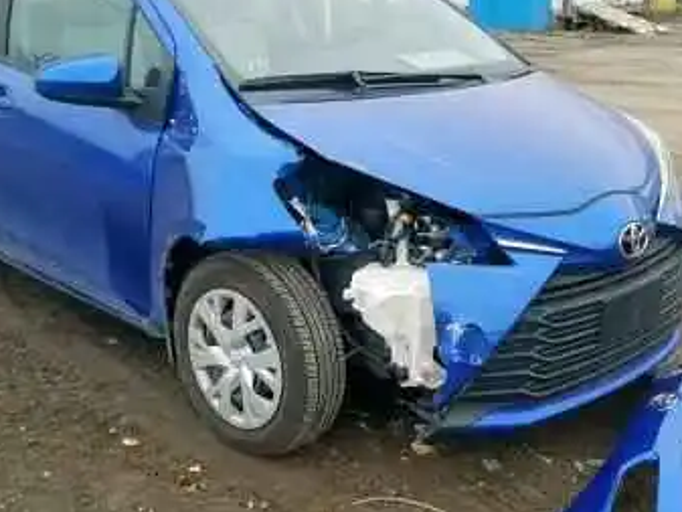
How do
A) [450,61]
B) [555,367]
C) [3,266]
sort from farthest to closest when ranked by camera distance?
[3,266], [450,61], [555,367]

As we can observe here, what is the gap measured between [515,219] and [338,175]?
57cm

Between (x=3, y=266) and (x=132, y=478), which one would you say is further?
(x=3, y=266)

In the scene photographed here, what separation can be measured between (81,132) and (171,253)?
0.61 metres

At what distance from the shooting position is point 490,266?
3.19 meters

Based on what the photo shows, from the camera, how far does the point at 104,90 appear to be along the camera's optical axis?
12.3 ft

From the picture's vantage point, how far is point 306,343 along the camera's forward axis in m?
3.34

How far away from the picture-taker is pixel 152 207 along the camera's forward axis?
3.69 meters

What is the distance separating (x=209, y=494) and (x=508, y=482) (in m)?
0.91

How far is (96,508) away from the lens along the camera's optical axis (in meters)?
3.33

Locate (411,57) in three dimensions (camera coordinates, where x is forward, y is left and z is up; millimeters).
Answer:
(4162, -260, 725)

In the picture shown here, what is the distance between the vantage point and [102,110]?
12.8 feet

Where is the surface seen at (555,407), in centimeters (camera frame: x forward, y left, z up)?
(336, -64, -45)

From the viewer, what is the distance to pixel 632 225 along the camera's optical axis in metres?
3.36

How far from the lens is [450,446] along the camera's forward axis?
12.1 feet

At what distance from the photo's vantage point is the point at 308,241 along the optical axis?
132 inches

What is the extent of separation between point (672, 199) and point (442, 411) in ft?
3.77

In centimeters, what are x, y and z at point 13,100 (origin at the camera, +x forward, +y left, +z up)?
(430, 121, 58)

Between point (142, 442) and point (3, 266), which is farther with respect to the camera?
point (3, 266)

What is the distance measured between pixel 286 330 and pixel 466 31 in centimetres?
182

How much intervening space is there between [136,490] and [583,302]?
1.44 meters

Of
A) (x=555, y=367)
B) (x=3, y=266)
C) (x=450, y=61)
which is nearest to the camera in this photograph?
(x=555, y=367)

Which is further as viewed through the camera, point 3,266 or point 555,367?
point 3,266
